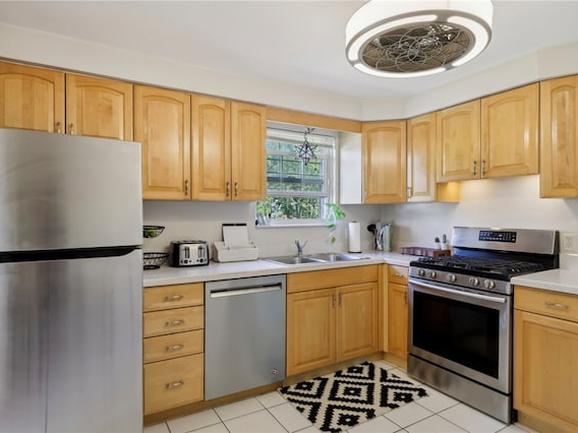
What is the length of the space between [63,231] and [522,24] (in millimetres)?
2635

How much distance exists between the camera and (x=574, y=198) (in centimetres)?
248

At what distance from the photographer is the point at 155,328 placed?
2.19 meters

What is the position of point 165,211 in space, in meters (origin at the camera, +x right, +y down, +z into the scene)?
(-0.96, -0.04, 2.81)

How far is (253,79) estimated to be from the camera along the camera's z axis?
284cm

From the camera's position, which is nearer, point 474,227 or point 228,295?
point 228,295

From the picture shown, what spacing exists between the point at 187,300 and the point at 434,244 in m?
2.33

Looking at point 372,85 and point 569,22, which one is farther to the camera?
point 372,85

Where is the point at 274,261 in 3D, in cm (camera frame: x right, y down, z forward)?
(-12, 37, 297)

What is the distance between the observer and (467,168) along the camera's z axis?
287 centimetres

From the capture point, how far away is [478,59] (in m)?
2.50

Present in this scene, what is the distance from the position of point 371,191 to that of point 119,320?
2463 millimetres

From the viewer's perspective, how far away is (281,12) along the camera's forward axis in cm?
191

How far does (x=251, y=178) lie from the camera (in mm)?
2901

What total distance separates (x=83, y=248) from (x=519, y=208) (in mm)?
2958

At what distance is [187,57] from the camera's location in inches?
97.3

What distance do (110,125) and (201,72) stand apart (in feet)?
2.49

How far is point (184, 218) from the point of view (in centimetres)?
290

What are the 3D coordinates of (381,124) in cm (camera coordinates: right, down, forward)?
(87, -88, 344)

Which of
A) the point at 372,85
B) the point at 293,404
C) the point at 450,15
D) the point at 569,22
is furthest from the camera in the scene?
the point at 372,85

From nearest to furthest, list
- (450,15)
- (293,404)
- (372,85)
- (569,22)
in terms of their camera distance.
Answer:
(450,15), (569,22), (293,404), (372,85)

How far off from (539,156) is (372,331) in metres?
1.83
